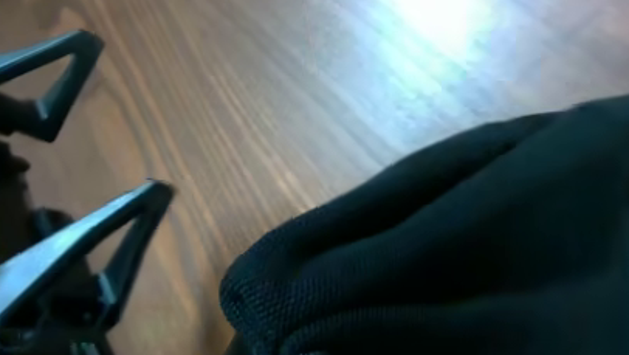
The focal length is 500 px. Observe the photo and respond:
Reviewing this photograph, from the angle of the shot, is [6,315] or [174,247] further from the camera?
[174,247]

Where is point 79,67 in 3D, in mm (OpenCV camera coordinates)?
(-120, -56, 249)

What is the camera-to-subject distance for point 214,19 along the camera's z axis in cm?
43.6

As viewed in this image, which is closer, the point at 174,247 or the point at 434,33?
the point at 434,33

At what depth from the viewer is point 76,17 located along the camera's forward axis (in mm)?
528

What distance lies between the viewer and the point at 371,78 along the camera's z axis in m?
0.358

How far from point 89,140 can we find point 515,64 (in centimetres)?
38.4

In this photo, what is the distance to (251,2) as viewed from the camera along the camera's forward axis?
1.380ft

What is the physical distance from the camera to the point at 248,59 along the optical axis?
1.344 feet

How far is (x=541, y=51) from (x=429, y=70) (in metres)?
0.068

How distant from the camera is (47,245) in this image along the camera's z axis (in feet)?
0.613

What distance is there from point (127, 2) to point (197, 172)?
0.213 metres

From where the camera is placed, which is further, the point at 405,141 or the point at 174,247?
the point at 174,247

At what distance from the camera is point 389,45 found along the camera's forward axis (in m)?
0.356

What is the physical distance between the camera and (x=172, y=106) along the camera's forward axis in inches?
17.27

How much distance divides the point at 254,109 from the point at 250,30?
0.072 m

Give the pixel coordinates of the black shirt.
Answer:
(572,237)

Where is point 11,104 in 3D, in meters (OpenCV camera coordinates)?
(-0.159, -0.038, 0.253)
